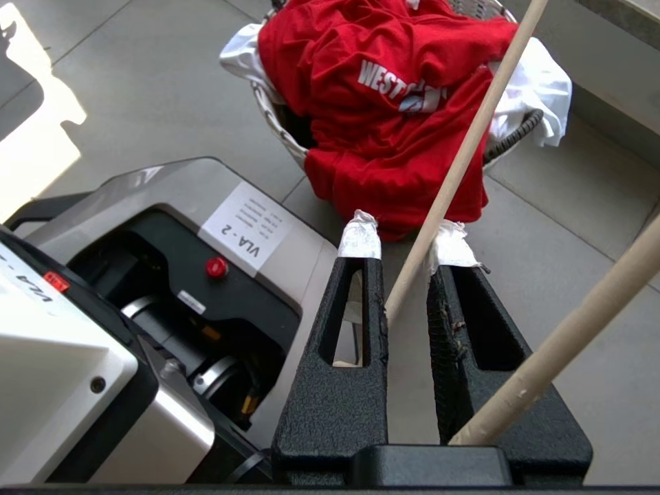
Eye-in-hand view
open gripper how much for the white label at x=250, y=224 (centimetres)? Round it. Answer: 10 cm
